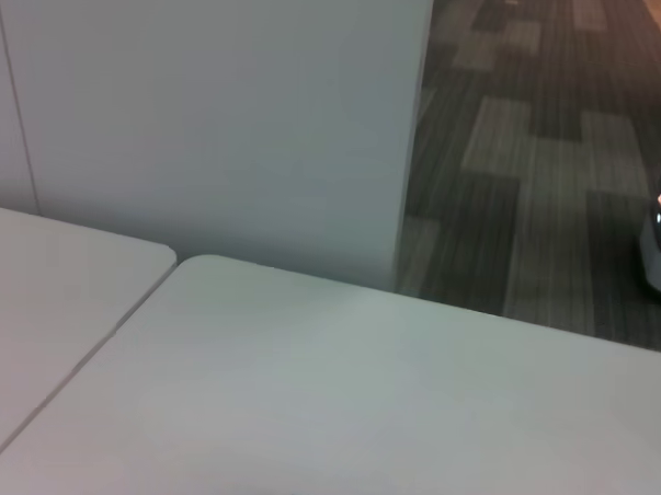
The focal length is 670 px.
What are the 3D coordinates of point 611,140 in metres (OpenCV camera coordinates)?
(1.232, -0.470, 2.988)

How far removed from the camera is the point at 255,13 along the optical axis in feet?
1.835

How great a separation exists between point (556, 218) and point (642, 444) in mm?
1986

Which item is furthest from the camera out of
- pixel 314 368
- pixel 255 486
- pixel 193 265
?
pixel 193 265

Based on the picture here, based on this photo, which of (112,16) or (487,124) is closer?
(112,16)

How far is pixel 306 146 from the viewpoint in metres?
0.611

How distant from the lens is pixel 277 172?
2.076 feet

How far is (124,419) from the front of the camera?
0.473m

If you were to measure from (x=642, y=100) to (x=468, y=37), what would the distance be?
1264 mm

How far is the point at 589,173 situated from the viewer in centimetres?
269.0

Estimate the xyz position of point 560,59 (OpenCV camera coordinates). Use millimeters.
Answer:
(1345, -1101, 3975)

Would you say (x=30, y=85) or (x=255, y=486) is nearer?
(x=255, y=486)

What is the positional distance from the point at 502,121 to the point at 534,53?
1.208 m

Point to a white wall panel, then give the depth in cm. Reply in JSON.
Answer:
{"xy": [216, 117], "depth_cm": 61.9}

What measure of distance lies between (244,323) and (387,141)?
202mm

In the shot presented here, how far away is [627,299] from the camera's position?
1.969 meters

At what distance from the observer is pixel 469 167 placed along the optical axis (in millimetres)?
2688

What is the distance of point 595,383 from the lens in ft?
1.738
